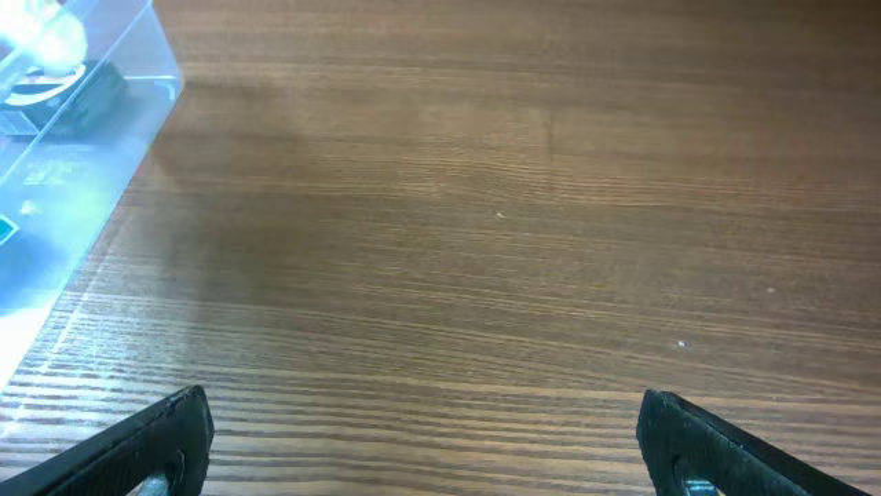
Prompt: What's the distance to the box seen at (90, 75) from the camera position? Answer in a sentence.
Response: From the lens, the box seen at (90, 75) is about 252 mm away.

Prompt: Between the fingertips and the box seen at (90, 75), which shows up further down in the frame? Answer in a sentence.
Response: In the frame, the fingertips appear further down.

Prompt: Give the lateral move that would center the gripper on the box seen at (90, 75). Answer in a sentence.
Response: I need to move sideways to line up with the box seen at (90, 75), and the move is 198 mm left.

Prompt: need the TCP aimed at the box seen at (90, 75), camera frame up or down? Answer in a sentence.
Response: In image space, the end effector points at the box seen at (90, 75) after moving up.

